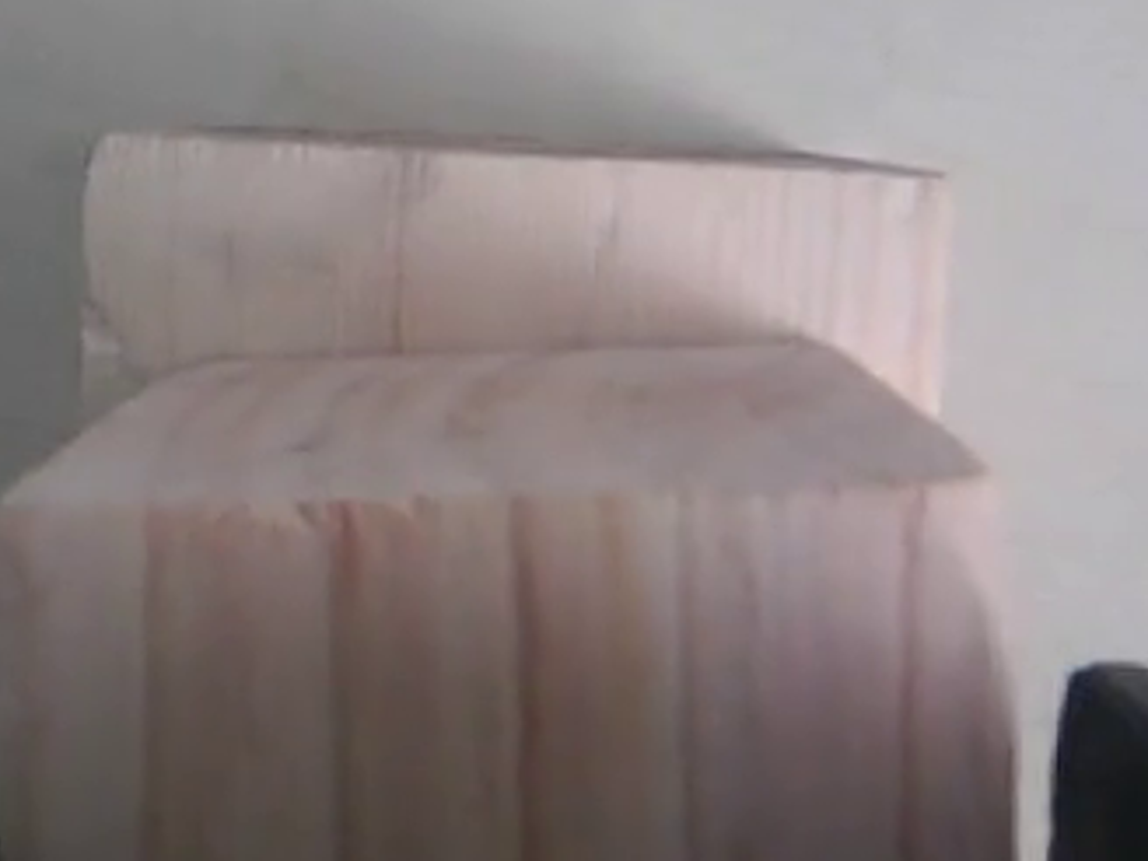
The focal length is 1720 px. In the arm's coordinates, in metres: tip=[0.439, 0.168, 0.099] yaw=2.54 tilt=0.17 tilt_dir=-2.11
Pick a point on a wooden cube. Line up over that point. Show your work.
Wooden cube: pixel (502, 740)
Where the gripper would land: (564, 818)
Gap right in the picture ≈ -0.004 m
Gap up in the picture ≈ 0.015 m
Picture right, in the arm's axes = (cos(yaw), sin(yaw)) = (cos(2.54), sin(2.54)) = (-0.824, 0.566)
Picture up, in the arm's axes = (-sin(yaw), cos(yaw)) = (-0.566, -0.824)
Move = gap right * picture right + gap up * picture up = -0.004 * (-0.824, 0.566) + 0.015 * (-0.566, -0.824) = (-0.005, -0.015) m
New position = tip + move = (0.439, 0.168) + (-0.005, -0.015) = (0.434, 0.153) m
Length of the move = sqrt((-0.005)^2 + (-0.015)^2) = 0.016 m
Lined up before moving (within 0.02 m)? 0.016 < 0.02, so yes
